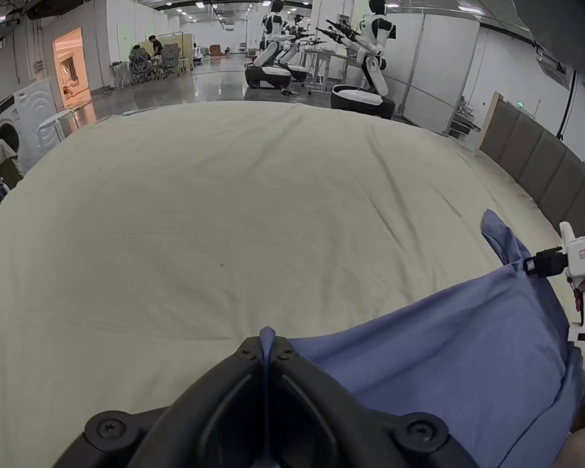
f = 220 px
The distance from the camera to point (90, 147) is 0.39 meters.
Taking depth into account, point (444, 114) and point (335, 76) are 3.32 meters apart.
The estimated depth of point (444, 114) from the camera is 2.17 meters.
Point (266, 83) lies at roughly 3.03 meters from the camera.
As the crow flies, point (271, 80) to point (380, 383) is 3.82 meters.
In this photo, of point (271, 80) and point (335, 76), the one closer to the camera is point (271, 80).
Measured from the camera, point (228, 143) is 0.41 meters away.
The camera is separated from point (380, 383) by 0.14 meters.
